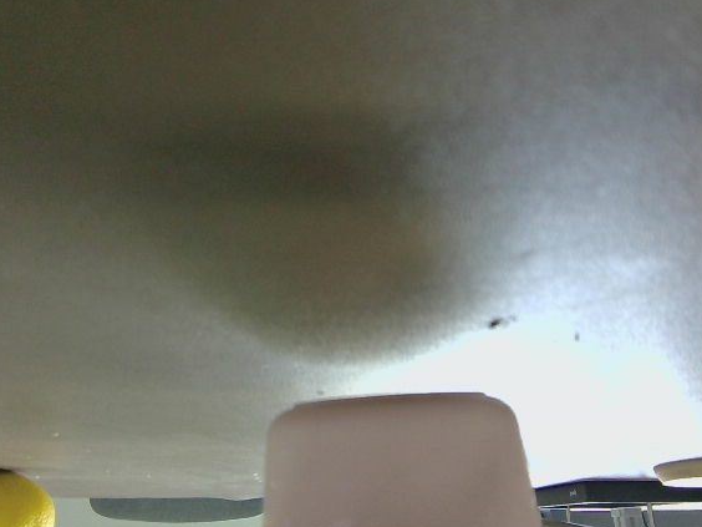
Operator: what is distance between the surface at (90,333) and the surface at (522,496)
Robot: 0.095 metres
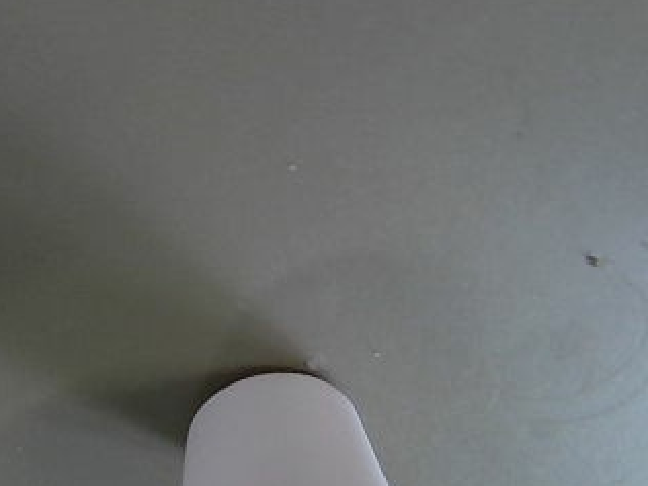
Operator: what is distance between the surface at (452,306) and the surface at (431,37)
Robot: 0.093 metres
